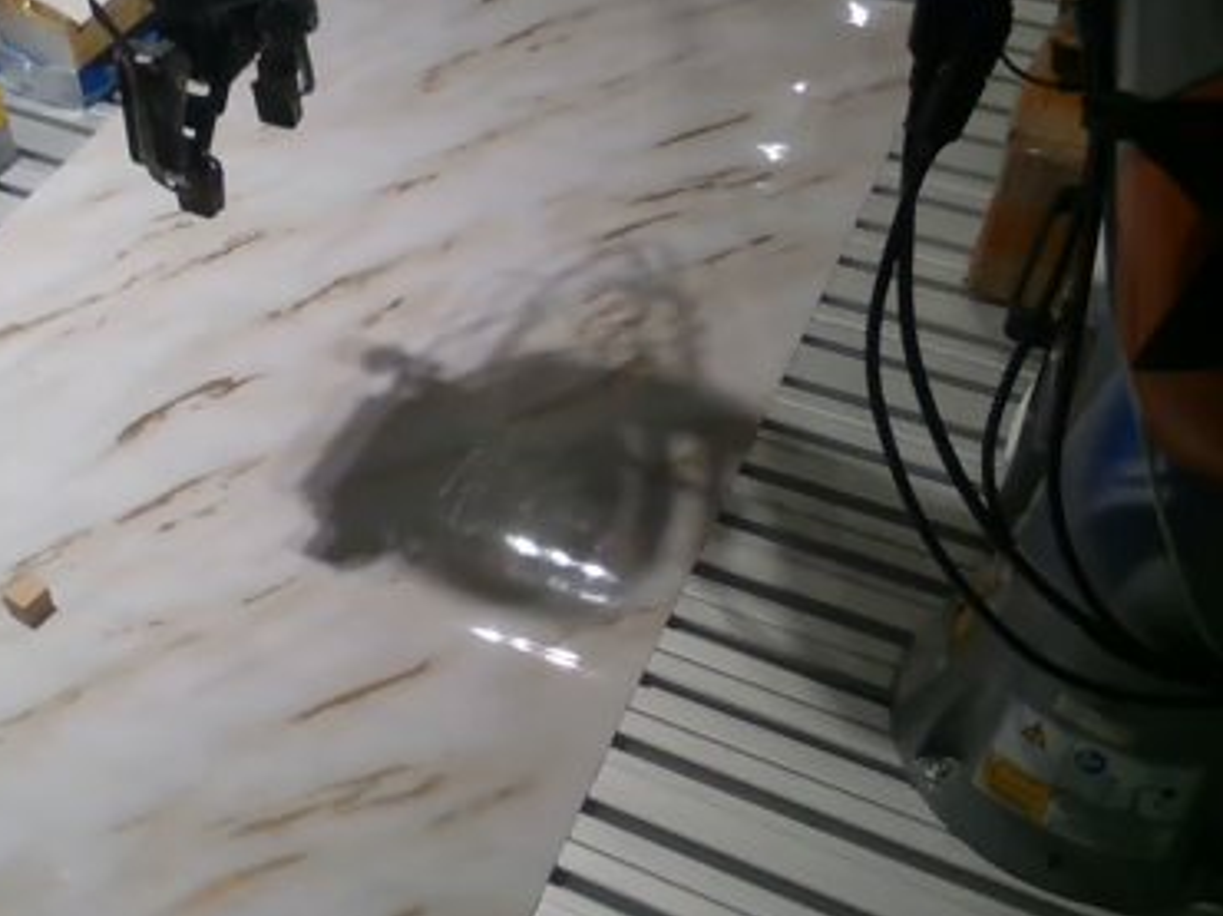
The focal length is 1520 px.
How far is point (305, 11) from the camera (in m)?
0.834
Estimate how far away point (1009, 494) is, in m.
0.723
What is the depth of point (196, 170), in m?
0.795
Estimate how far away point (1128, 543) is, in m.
0.669
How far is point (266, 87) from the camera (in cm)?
86.0
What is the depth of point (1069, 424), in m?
0.701
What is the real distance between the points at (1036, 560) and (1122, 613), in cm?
4.5
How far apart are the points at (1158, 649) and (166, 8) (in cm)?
54.4
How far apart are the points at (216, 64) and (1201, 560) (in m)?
0.517
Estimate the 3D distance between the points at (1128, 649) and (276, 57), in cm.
52.9
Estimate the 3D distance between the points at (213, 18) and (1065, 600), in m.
0.492
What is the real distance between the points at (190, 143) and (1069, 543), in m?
0.467
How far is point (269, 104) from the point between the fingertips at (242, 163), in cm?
4.5
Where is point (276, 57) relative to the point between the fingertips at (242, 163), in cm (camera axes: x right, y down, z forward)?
1.9, -5.7, -0.6
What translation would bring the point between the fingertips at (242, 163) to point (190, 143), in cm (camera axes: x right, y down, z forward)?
-1.8, 0.4, -7.0
